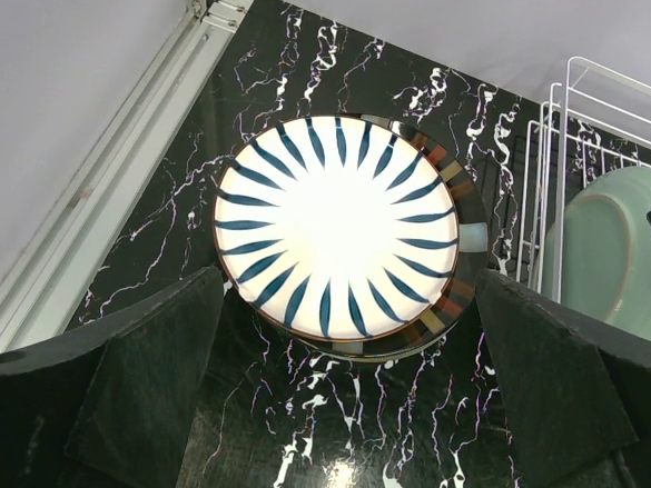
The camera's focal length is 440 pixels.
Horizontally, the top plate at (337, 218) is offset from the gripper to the left.
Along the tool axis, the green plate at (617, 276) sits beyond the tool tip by 10.2 cm.
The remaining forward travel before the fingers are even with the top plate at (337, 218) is 15.9 cm.
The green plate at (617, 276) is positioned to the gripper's right.
